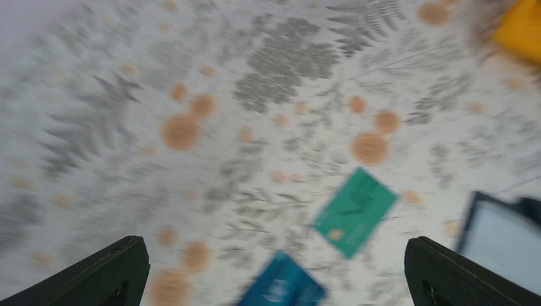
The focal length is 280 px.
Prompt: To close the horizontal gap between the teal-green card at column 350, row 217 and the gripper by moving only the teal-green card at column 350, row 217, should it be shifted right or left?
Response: left

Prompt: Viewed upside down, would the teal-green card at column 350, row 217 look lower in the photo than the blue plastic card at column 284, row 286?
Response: yes

